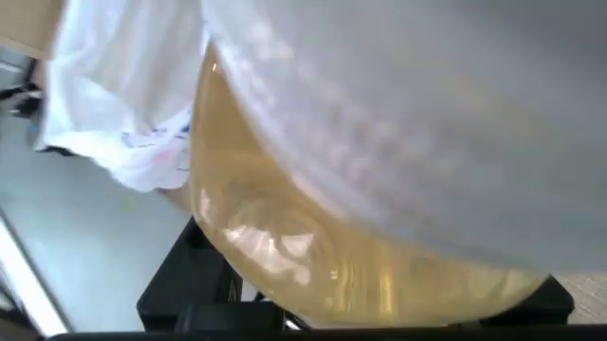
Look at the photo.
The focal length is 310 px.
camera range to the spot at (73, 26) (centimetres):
34.8
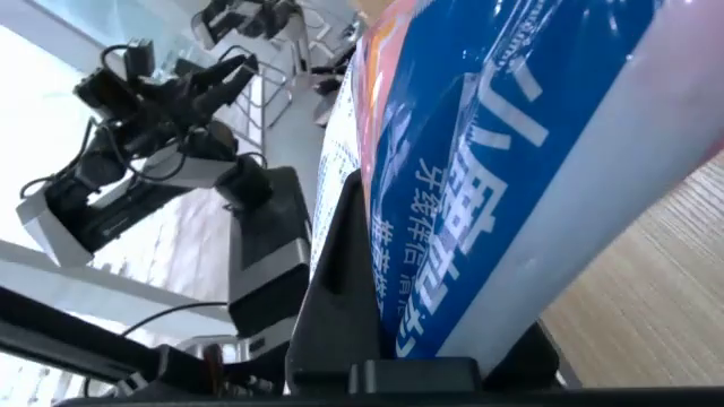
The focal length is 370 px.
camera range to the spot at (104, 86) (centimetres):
49.0
